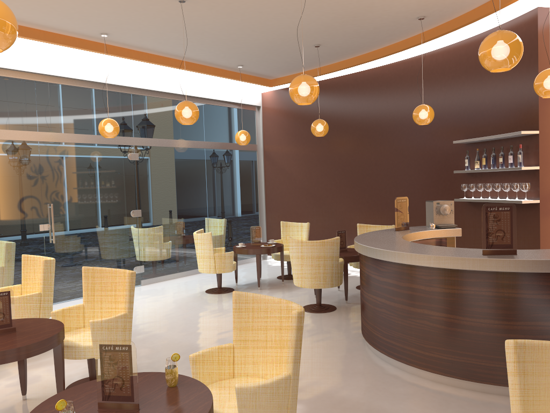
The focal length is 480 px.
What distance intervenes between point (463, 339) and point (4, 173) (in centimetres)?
633

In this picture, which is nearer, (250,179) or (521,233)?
(521,233)

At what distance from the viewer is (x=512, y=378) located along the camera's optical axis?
2.05 meters

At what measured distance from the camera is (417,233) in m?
5.68

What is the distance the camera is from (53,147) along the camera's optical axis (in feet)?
24.0

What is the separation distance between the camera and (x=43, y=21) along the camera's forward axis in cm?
635

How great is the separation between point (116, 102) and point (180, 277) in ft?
11.3

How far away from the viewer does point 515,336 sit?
3.67m

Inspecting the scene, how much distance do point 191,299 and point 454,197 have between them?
4422mm

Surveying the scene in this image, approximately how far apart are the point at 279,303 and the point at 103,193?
18.8 ft

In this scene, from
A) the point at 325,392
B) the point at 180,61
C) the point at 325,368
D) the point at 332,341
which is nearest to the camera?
the point at 325,392

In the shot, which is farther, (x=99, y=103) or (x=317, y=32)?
(x=99, y=103)

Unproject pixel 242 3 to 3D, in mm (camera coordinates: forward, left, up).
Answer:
(5965, 407, 2539)

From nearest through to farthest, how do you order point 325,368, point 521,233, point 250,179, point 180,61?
1. point 325,368
2. point 521,233
3. point 180,61
4. point 250,179

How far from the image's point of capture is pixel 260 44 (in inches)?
305

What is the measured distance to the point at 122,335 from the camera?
4.05m

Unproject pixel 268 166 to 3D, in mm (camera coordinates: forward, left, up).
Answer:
(10782, 152, 894)

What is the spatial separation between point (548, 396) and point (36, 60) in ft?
24.5

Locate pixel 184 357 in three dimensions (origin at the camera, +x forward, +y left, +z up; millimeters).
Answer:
(4863, 924, -1538)

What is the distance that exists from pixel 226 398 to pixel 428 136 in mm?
6245

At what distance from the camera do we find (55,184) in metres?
7.35

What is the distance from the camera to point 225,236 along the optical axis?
10.1 meters

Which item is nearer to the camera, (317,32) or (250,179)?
(317,32)
